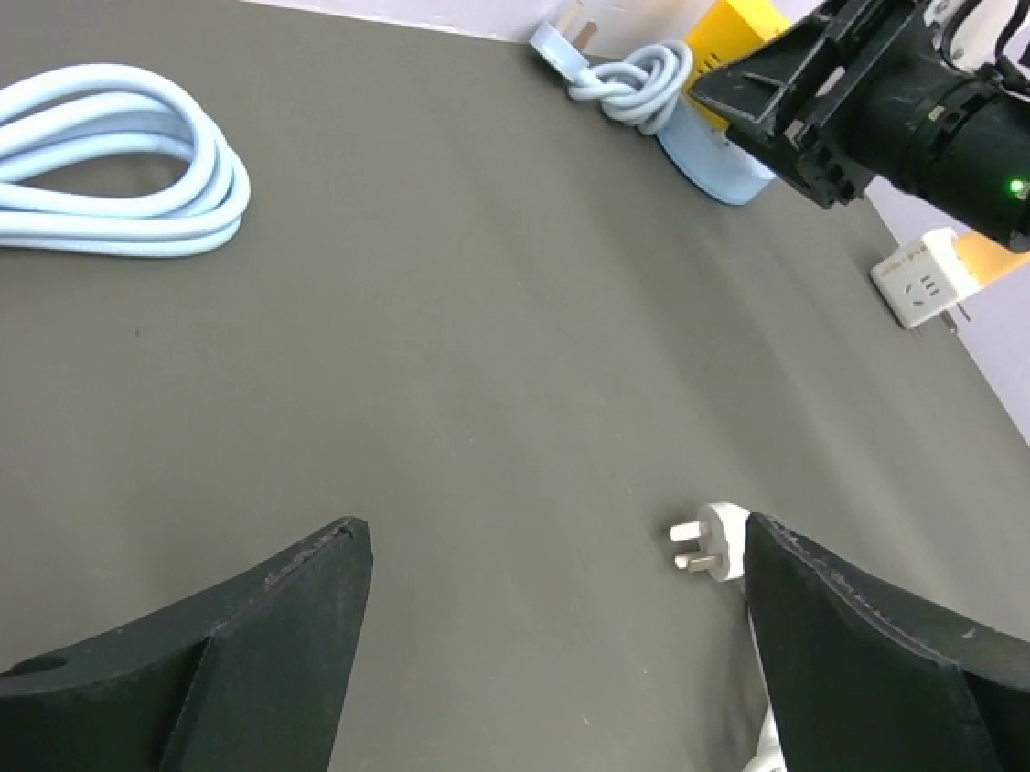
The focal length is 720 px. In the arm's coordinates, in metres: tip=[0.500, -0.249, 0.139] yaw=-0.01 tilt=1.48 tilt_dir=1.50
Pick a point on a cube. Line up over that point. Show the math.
Cube: at (732, 26)
Spot straight below the gripper: (368, 667)
Gap right in the picture ≈ 0.142 m
Gap up in the picture ≈ 0.396 m
Picture right, in the arm's axes = (cos(yaw), sin(yaw)) = (cos(-0.01), sin(-0.01)) = (1.000, -0.010)
Picture up, in the arm's axes = (-sin(yaw), cos(yaw)) = (0.010, 1.000)
Move = gap right * picture right + gap up * picture up = 0.142 * (1.000, -0.010) + 0.396 * (0.010, 1.000) = (0.146, 0.395) m
New position = tip + move = (0.500, -0.249) + (0.146, 0.395) = (0.646, 0.146) m
Length of the move = sqrt(0.146^2 + 0.395^2) = 0.421 m
Lined up to begin with (within 0.02 m)? 0.421 >= 0.02, so no
